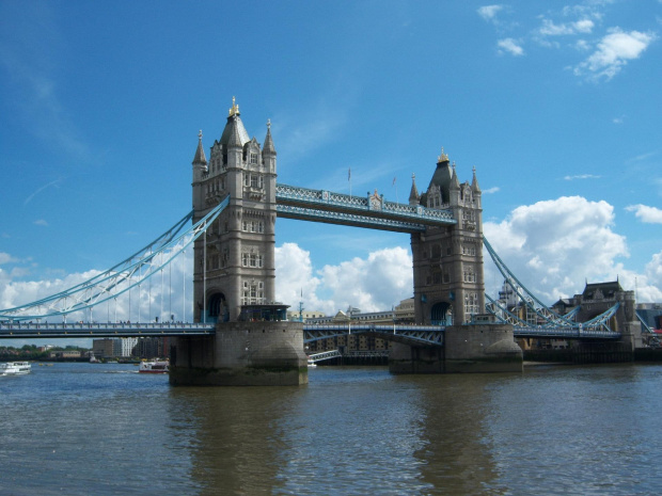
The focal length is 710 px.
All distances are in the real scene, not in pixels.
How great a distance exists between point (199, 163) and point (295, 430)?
4184cm

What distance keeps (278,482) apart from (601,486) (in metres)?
9.51

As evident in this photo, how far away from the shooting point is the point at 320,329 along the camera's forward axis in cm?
6725

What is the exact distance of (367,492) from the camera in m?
20.1

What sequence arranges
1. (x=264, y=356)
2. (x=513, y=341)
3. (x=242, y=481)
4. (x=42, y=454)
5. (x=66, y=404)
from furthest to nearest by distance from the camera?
(x=513, y=341) → (x=264, y=356) → (x=66, y=404) → (x=42, y=454) → (x=242, y=481)

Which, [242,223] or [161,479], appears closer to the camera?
[161,479]

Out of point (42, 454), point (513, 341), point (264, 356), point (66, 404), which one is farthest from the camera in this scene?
point (513, 341)

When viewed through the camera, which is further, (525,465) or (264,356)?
(264,356)

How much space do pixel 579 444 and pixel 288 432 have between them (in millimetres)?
12204

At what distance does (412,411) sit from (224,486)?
2096 cm

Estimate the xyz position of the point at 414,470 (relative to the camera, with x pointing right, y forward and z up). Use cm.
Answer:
(271, 2294, -721)

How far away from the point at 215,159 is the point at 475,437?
1752 inches

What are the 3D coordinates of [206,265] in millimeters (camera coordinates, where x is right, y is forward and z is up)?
(-12062, 68812, -1657)

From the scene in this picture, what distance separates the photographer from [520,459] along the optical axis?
977 inches

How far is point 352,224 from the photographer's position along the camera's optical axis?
77750 mm

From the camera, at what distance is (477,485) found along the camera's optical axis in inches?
820

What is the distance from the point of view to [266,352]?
2302 inches

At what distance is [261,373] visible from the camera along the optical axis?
58188mm

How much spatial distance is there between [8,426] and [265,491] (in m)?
20.7

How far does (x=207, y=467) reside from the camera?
930 inches

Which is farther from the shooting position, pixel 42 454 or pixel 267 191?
pixel 267 191

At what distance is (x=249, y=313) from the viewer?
201 ft

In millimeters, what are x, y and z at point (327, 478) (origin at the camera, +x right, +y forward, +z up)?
(-116, 21953, -7135)
